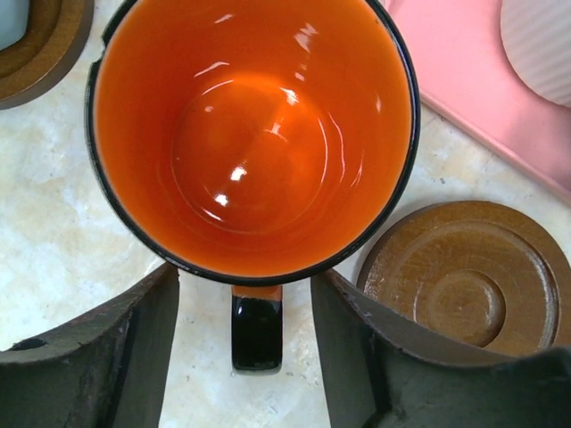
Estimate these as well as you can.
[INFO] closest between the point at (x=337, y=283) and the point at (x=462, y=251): point at (x=337, y=283)
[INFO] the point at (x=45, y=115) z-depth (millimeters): 181
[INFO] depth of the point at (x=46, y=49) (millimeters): 172
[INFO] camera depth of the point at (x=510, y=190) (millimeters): 208
